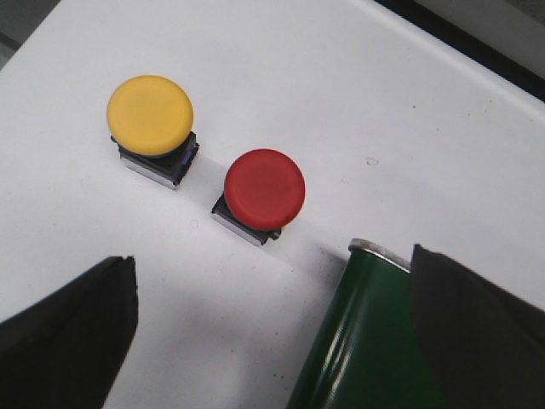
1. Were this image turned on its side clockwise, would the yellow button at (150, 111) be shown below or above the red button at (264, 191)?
above
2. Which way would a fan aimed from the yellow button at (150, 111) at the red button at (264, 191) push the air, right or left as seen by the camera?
right
